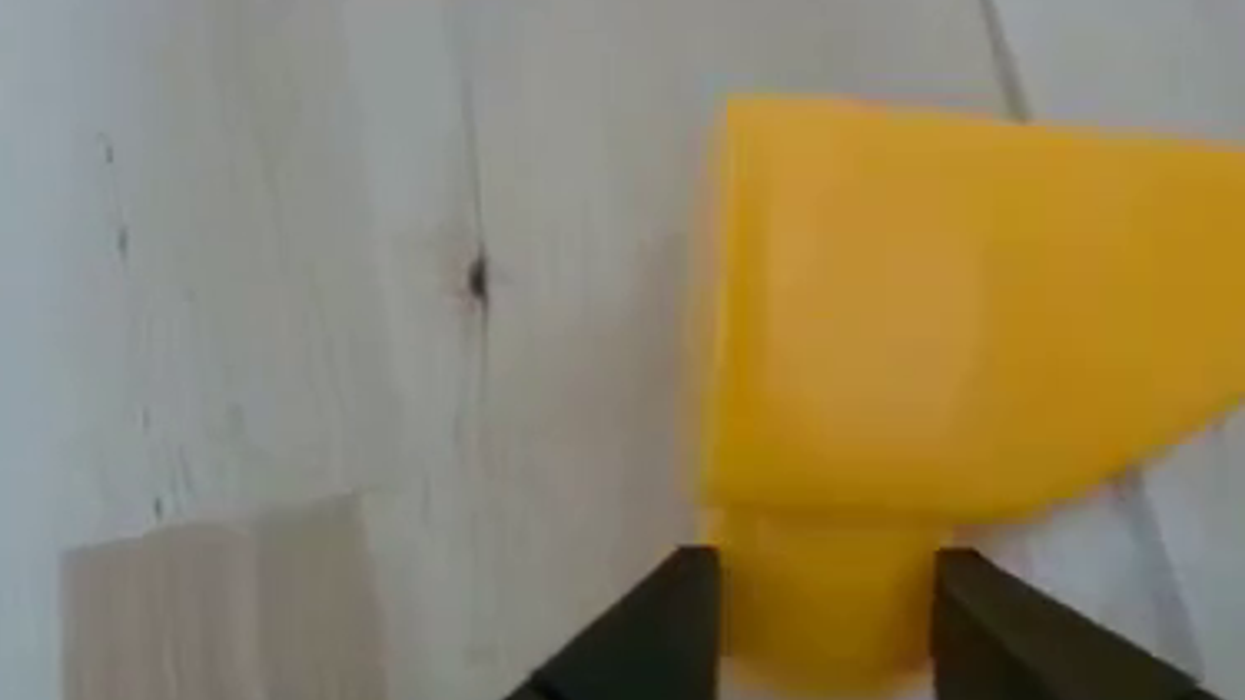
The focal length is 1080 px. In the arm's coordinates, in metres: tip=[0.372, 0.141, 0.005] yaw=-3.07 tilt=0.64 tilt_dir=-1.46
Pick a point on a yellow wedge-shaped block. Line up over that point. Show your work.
Yellow wedge-shaped block: at (1010, 293)
Spot straight below the gripper: (831, 592)
Error right in the picture ≈ 0.019 m
Error up in the picture ≈ 0.031 m
Picture right, in the arm's axes = (cos(yaw), sin(yaw)) = (cos(-3.07), sin(-3.07)) = (-0.997, -0.072)
Picture up, in the arm's axes = (-sin(yaw), cos(yaw)) = (0.072, -0.997)
Move = error right · picture right + error up · picture up = 0.019 · (-0.997, -0.072) + 0.031 · (0.072, -0.997) = (-0.017, -0.032) m
Goal = tip + move = (0.372, 0.141) + (-0.017, -0.032) = (0.355, 0.109) m
Distance to move = √((-0.017)² + (-0.032)²) = 0.036 m
Lined up before moving (within 0.02 m)? 0.036 ≥ 0.02, so no
